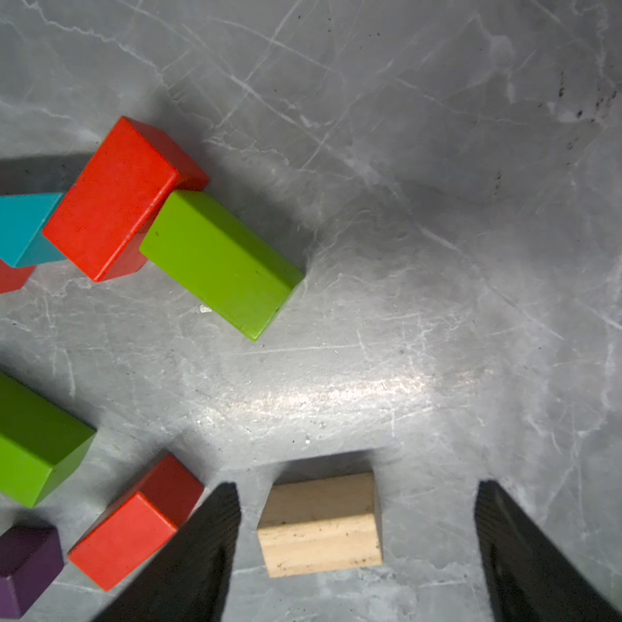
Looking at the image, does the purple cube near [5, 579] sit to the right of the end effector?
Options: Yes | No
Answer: No
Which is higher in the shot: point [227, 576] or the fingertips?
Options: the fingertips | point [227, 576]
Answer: the fingertips
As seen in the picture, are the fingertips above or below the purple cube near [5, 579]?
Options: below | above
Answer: above
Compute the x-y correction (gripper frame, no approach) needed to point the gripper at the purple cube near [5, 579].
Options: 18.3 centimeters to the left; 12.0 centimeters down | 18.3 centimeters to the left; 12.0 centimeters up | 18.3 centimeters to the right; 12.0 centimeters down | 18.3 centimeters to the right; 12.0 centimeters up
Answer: 18.3 centimeters to the left; 12.0 centimeters down
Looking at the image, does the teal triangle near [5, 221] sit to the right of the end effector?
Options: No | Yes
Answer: No
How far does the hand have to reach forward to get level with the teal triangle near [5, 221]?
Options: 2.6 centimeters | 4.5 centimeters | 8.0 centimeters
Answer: 8.0 centimeters
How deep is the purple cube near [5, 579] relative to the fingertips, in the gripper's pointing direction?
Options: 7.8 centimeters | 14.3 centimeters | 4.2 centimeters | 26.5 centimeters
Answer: 4.2 centimeters
